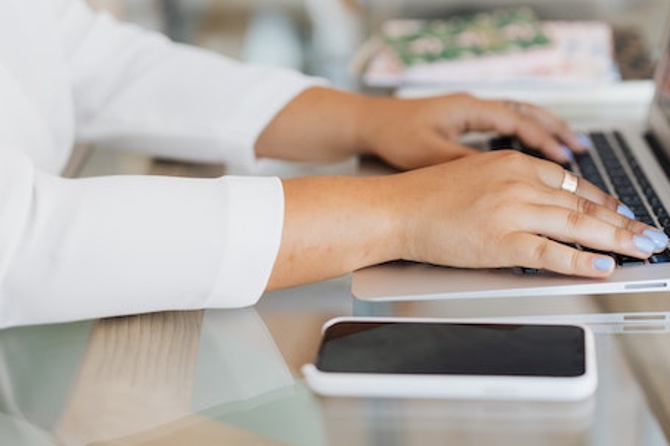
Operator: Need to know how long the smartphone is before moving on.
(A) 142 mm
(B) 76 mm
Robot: (A) 142 mm
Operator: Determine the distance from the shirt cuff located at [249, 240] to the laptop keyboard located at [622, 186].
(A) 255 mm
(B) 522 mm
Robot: (A) 255 mm
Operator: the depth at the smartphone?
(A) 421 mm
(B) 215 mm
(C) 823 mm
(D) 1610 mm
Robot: (C) 823 mm
